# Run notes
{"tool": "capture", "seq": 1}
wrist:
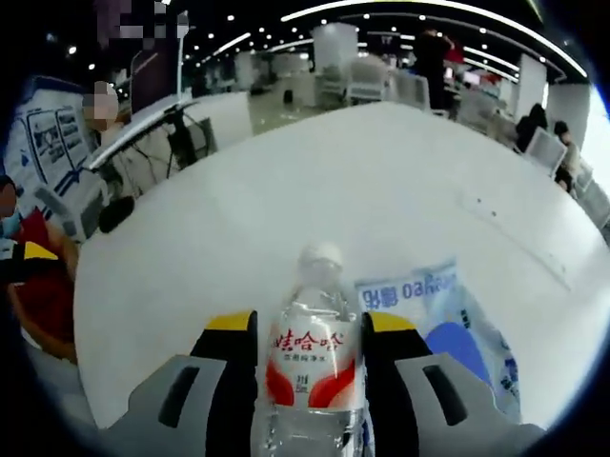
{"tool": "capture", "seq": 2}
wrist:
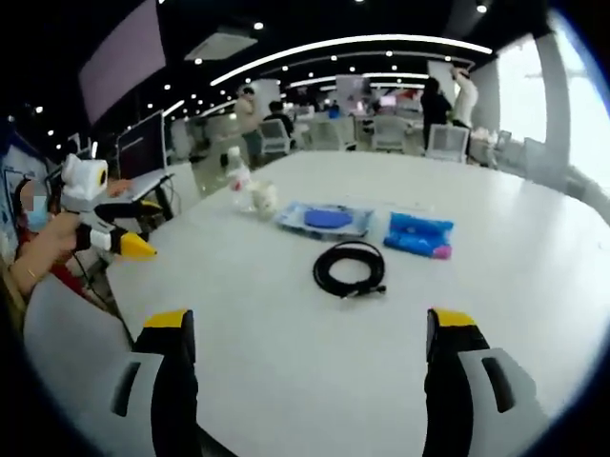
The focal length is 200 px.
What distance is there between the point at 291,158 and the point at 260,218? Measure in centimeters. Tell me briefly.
About 69.0 centimetres apart.
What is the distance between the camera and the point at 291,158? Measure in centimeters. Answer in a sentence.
It's 108.1 centimetres away.
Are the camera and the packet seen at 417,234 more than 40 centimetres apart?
no
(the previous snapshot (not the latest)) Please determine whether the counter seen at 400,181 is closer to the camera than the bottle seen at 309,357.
no
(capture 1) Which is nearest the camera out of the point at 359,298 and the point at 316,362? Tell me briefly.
Should be the point at 316,362.
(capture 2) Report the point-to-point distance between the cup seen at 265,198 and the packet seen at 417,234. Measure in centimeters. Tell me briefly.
Best guess: 33.2 centimetres.
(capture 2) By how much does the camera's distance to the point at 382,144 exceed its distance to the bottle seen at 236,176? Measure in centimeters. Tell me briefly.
Around 223.9 centimetres, I think.
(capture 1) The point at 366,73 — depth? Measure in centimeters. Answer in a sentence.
I'd estimate 191.0 centimetres.
